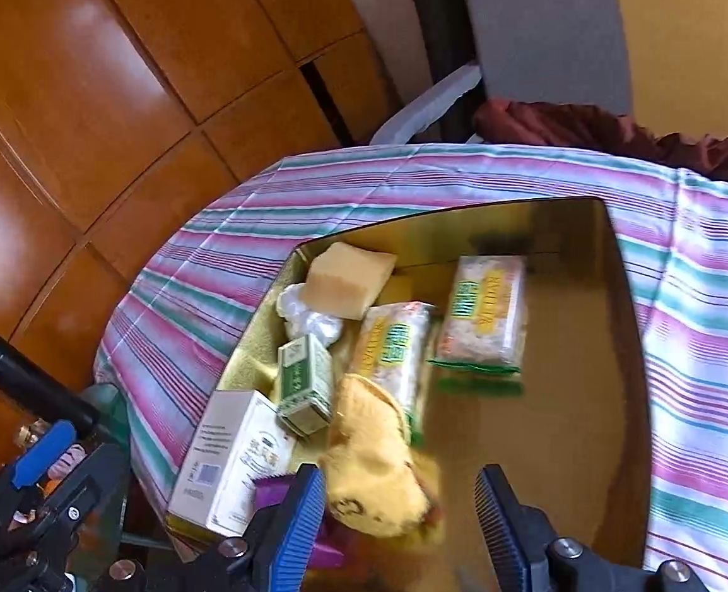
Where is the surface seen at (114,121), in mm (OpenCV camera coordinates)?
(-580, -436, 704)

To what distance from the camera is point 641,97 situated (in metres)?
0.613

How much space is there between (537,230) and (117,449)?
30.6cm

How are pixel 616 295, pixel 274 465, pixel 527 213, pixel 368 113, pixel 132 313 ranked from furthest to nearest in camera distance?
pixel 368 113 → pixel 132 313 → pixel 527 213 → pixel 274 465 → pixel 616 295

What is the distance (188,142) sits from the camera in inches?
33.92

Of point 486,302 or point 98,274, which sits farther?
point 98,274

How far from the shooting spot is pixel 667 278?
222 mm

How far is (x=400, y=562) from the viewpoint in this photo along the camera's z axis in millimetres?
180

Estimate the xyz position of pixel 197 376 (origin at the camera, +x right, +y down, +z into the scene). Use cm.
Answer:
(-18.6, 8.2, 39.7)

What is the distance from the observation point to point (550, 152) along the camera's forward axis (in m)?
0.400

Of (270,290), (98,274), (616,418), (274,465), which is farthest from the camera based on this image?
(98,274)

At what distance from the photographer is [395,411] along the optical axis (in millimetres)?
194

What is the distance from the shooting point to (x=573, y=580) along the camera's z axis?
0.169 feet

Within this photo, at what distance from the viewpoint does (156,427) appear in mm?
368

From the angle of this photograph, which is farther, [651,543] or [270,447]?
[270,447]

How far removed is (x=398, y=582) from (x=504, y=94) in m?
1.026

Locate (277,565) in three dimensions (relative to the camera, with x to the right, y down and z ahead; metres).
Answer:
(-0.020, 0.057, 0.067)

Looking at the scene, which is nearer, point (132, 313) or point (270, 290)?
point (270, 290)

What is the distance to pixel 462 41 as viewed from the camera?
87.1 cm

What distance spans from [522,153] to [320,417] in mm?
375

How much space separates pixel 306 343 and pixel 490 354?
0.457ft

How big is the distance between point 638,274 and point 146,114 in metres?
0.994

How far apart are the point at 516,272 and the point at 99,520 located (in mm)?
529
